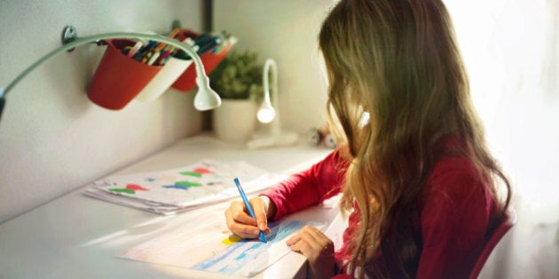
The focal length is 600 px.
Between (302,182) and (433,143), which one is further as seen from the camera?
(302,182)

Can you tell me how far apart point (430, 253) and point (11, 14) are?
80 cm

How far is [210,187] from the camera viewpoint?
129 cm

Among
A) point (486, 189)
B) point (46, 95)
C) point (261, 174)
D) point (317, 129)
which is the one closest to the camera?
point (486, 189)

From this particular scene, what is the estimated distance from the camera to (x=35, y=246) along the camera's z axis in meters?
0.97

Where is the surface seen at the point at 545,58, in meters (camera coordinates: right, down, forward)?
(0.56, -0.17, 1.27)

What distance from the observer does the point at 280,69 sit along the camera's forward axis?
5.82ft

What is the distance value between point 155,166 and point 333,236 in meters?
0.56

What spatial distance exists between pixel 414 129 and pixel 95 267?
0.53m

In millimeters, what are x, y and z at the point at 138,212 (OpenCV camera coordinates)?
(-272, 140, 1153)

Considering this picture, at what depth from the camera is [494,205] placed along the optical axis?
87 centimetres

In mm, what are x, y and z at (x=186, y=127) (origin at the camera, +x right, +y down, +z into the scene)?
(-271, -34, 1745)

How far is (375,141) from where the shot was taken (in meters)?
0.94

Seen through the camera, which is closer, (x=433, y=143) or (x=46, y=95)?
(x=433, y=143)

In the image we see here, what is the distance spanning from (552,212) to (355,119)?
595 millimetres

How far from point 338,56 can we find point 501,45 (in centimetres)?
54

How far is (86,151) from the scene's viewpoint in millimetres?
1297

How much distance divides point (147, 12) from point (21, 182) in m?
0.56

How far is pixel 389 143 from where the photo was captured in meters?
0.93

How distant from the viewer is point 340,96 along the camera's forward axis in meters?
1.01

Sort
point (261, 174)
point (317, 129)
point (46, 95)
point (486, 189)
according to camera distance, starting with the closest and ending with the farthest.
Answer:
1. point (486, 189)
2. point (46, 95)
3. point (261, 174)
4. point (317, 129)

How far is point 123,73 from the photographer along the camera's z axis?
1209mm

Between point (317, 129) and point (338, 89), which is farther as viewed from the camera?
point (317, 129)
